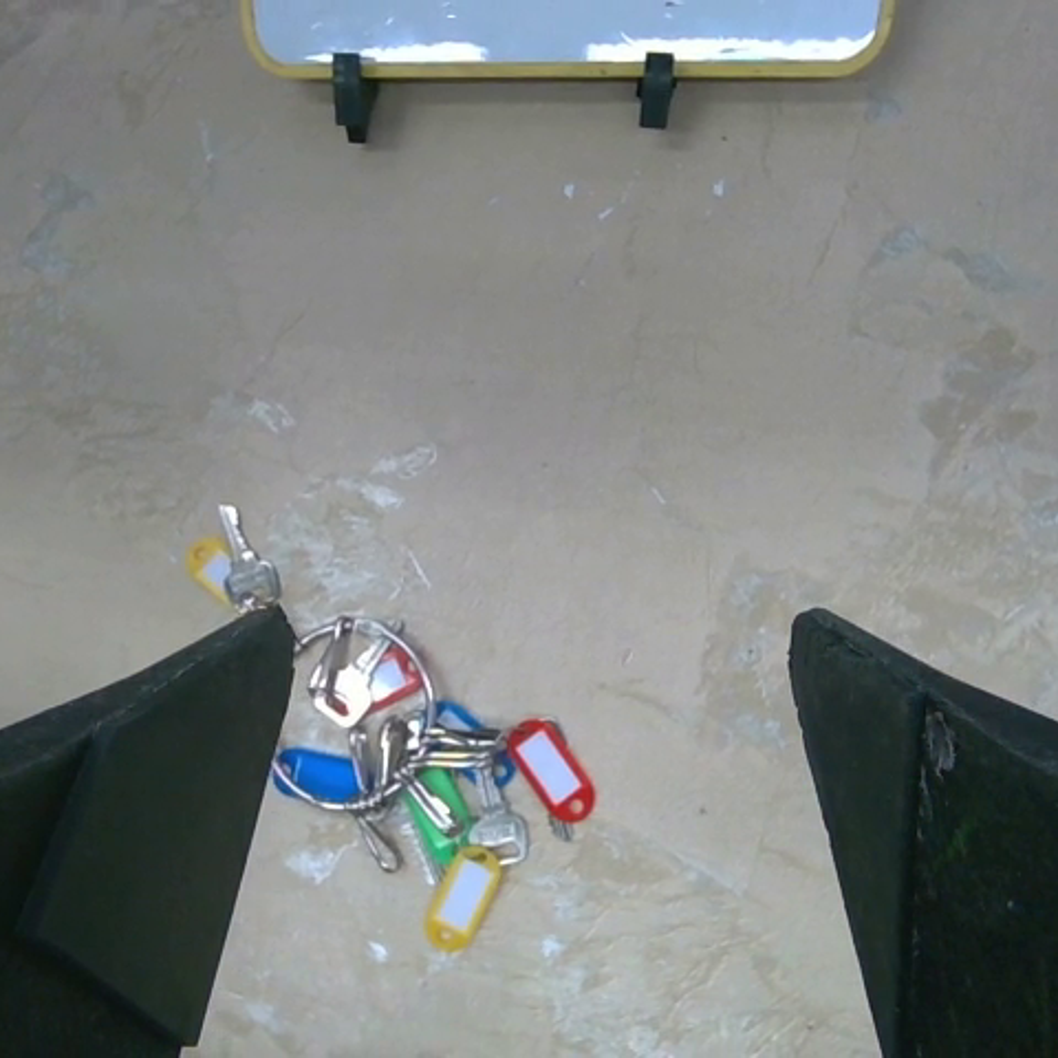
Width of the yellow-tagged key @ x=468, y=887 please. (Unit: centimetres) 2.3 cm.
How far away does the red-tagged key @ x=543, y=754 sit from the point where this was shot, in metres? 0.378 m.
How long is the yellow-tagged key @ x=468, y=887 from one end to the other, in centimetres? 4.7 cm.
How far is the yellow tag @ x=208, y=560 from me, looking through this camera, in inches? 16.4 in.
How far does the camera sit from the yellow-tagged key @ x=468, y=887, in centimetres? 37.4 cm.
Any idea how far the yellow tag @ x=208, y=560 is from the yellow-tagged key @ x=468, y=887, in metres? 0.195 m.
